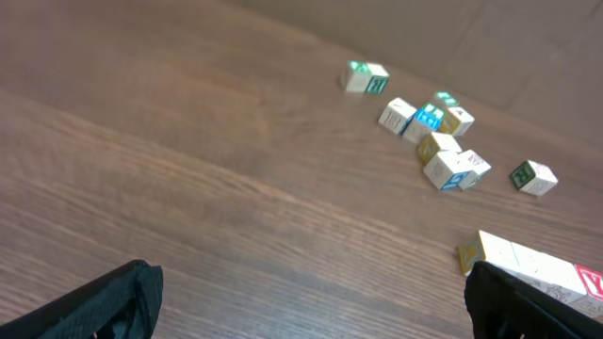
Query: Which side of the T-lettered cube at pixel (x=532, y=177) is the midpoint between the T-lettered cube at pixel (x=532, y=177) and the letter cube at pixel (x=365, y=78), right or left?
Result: Left
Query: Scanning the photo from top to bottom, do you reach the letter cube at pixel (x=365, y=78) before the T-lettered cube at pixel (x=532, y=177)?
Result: Yes
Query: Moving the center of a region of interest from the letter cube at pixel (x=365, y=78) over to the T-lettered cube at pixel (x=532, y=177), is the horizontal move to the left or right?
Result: Right
